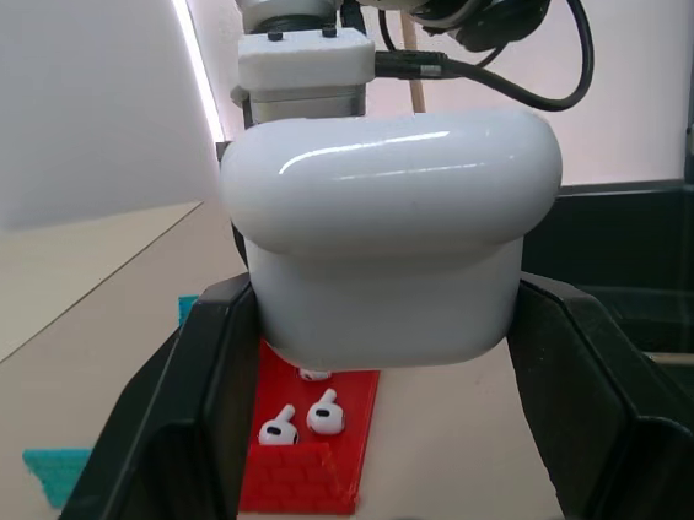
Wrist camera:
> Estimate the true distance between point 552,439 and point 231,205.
6.2 centimeters
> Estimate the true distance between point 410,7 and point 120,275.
39.0 centimeters
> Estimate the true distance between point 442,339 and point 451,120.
3.9 centimeters
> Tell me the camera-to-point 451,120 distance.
7.3 centimeters
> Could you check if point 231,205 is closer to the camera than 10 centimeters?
yes
